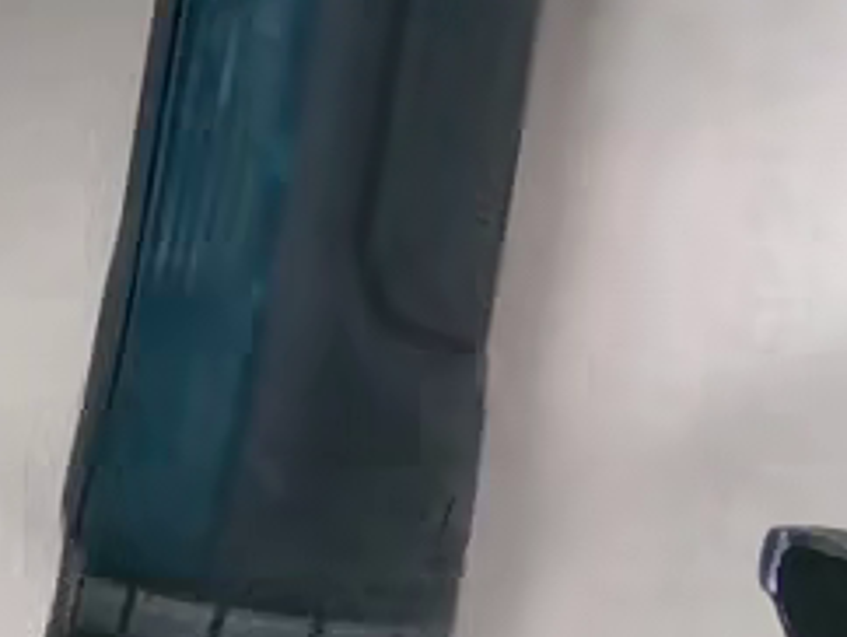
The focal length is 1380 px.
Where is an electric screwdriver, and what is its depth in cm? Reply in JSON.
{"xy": [271, 488], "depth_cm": 10.2}
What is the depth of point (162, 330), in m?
0.103
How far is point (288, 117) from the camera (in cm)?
10.3
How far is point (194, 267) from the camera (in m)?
0.103
